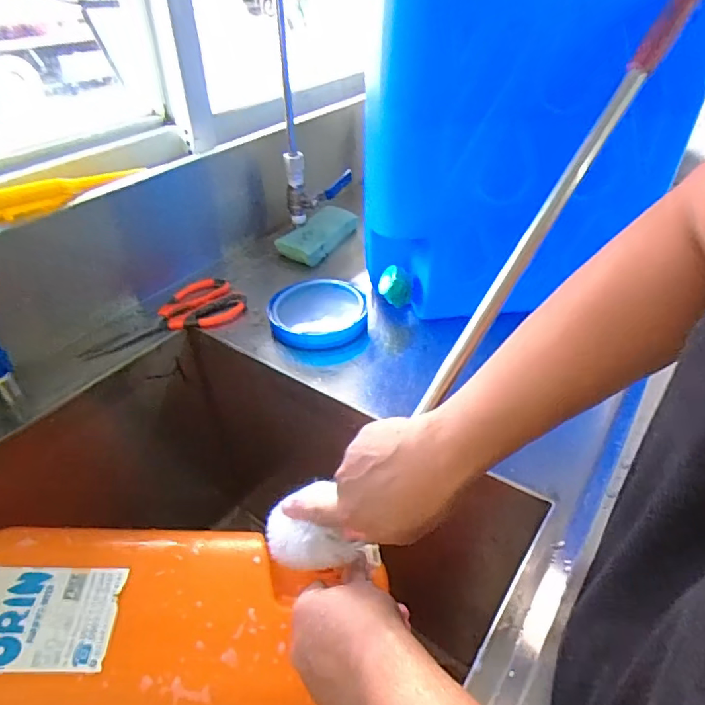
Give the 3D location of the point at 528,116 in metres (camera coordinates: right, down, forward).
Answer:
(0.169, -0.226, 0.491)

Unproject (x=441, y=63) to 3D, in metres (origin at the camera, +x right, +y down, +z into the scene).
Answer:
(0.079, -0.257, 0.456)

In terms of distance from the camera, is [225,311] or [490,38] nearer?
[490,38]

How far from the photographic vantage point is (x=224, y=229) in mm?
749

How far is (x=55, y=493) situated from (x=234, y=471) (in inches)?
10.38

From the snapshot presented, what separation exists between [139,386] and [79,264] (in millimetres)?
158

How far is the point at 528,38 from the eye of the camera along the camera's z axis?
453 millimetres

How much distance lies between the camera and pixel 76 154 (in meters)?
0.643

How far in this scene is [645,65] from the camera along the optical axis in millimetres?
404

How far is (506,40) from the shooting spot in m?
0.452

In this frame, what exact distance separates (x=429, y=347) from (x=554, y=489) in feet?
0.729

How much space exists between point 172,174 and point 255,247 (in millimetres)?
179

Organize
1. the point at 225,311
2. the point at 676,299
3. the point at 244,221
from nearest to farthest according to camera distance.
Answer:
the point at 676,299, the point at 225,311, the point at 244,221

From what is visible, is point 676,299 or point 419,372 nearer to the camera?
point 676,299

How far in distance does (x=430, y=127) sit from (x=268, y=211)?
15.07 inches

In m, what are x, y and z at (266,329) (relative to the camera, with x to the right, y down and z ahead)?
(-0.108, -0.028, 0.640)

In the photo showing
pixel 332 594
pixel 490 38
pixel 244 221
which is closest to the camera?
pixel 332 594

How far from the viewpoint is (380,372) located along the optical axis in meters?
0.570

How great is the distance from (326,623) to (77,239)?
48.6 cm

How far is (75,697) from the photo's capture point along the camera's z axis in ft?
1.195

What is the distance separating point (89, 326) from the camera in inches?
23.69

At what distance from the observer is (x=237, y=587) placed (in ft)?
1.370

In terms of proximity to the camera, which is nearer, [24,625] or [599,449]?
[24,625]
